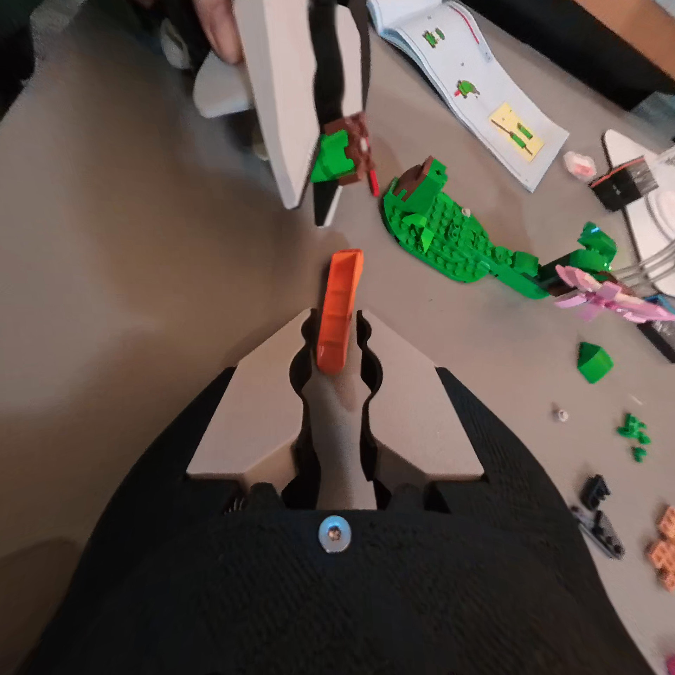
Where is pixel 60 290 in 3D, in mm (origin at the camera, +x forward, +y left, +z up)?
(120, 117, 20)

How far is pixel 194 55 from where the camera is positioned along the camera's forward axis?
12.4 cm

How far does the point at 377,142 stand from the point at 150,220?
165 millimetres

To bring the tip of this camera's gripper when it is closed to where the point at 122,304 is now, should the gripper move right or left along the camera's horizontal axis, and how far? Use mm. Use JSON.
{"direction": "left", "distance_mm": 96}

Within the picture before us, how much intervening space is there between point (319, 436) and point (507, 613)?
0.342ft

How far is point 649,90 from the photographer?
16.02 inches

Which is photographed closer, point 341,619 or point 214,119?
point 341,619

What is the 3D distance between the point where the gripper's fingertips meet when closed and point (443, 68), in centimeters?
26.9

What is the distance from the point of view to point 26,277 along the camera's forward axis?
11.7 centimetres

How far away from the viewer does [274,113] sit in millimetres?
97

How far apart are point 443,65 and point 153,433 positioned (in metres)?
0.36

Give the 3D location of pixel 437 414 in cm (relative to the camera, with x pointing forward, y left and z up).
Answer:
(7.8, -2.7, -2.1)

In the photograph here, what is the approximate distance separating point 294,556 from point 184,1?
18.2 cm

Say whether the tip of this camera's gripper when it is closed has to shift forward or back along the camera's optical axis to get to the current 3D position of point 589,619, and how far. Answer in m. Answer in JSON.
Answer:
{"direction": "back", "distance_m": 0.110}

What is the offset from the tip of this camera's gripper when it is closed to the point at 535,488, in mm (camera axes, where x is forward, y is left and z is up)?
(-93, -43, -46)

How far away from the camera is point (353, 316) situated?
0.16 meters

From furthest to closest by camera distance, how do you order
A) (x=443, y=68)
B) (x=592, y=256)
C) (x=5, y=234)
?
(x=443, y=68), (x=592, y=256), (x=5, y=234)

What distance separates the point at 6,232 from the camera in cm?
11.9

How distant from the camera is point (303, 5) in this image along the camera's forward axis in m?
0.10

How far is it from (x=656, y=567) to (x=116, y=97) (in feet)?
1.43

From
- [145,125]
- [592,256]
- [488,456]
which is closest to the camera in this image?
[488,456]

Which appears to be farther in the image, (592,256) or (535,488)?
(592,256)

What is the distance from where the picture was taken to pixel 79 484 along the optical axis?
106 millimetres

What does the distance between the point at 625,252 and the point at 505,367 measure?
0.23 meters

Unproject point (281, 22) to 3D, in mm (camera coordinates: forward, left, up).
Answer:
(91, 18, 101)

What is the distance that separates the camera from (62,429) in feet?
0.36

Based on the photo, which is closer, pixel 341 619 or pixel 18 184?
pixel 341 619
